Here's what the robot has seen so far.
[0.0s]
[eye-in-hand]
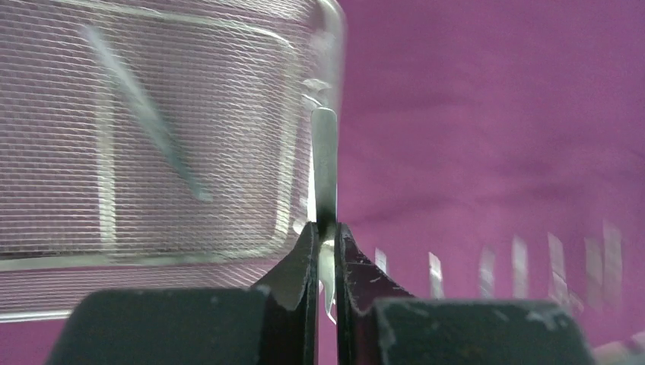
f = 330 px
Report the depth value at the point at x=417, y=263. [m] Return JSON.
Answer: {"result_m": 0.39}
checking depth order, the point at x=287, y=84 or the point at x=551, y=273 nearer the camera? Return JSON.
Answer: {"result": "point at x=287, y=84"}
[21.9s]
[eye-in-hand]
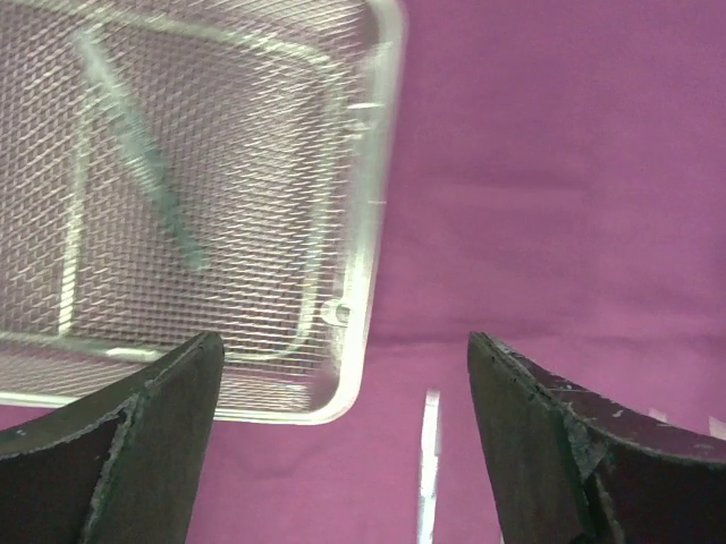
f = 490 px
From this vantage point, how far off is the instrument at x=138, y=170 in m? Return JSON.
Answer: {"result_m": 0.31}
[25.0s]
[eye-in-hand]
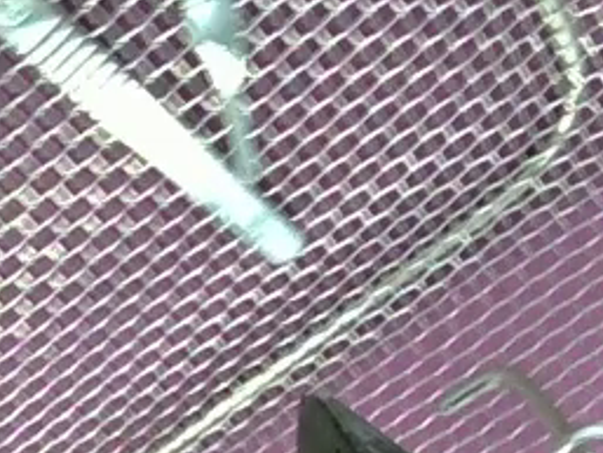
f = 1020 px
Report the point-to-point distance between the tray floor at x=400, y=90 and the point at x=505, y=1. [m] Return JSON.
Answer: {"result_m": 0.03}
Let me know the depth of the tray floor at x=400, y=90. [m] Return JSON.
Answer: {"result_m": 0.23}
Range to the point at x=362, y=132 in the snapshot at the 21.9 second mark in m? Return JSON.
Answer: {"result_m": 0.28}
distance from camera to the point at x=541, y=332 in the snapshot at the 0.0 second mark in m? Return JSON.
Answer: {"result_m": 0.03}
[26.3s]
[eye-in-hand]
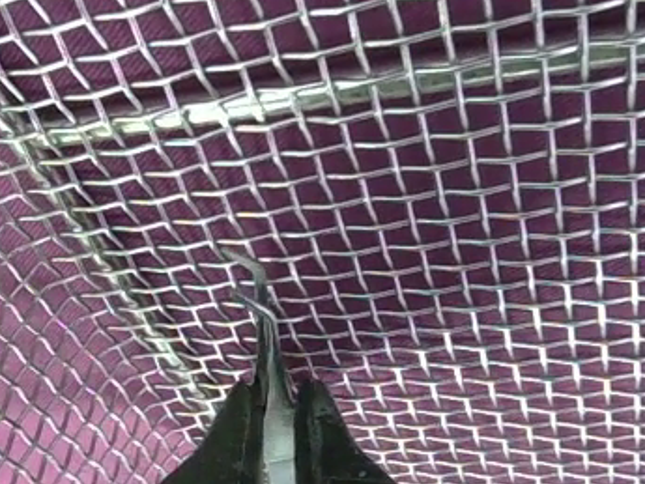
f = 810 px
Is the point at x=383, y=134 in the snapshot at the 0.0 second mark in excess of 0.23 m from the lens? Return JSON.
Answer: {"result": true}
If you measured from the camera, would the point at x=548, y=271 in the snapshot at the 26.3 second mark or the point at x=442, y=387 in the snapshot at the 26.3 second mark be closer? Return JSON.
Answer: {"result": "point at x=548, y=271 in the snapshot at the 26.3 second mark"}
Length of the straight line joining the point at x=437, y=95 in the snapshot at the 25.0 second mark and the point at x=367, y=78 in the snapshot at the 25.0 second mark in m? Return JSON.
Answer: {"result_m": 0.02}
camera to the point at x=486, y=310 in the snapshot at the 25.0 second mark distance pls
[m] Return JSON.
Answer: {"result_m": 0.26}
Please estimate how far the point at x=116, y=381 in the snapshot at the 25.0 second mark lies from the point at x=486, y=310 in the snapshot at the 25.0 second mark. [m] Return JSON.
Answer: {"result_m": 0.09}
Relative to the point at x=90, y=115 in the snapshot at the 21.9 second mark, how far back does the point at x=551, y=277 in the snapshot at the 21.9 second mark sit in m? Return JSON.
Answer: {"result_m": 0.08}
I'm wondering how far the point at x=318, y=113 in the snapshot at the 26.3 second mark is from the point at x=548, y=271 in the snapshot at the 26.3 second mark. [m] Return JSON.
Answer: {"result_m": 0.04}
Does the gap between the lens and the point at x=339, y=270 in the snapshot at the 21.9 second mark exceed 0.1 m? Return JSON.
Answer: {"result": true}
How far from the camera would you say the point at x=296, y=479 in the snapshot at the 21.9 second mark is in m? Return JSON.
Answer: {"result_m": 0.35}
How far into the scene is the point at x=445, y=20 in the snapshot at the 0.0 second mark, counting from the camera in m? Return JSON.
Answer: {"result_m": 0.33}
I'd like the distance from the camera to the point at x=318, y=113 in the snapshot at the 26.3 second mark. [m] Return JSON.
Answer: {"result_m": 0.11}
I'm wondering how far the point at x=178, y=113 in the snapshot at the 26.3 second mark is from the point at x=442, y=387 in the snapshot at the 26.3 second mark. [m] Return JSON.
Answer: {"result_m": 0.07}
